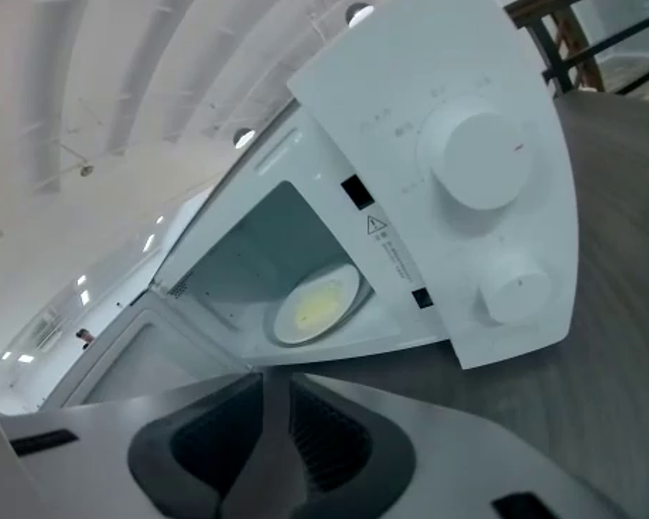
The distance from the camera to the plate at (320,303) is 32.5 cm.
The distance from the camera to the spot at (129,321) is 22.5 cm.
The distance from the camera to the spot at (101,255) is 255.5 cm.
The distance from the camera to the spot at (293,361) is 30.9 cm.
